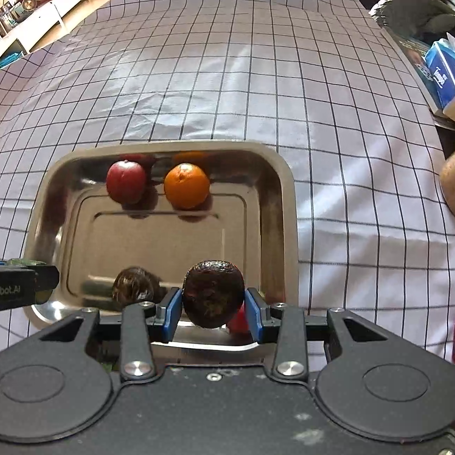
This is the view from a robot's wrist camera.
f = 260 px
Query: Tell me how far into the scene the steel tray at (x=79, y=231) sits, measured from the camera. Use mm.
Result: The depth is 252mm.
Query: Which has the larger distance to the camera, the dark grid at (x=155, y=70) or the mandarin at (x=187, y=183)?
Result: It's the dark grid.
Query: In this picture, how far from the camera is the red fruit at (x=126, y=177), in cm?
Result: It's about 22.5cm away.
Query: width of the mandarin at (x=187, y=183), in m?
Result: Looks like 0.041m.
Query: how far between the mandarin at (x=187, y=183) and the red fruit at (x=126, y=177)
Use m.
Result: Around 0.058m, point to point.
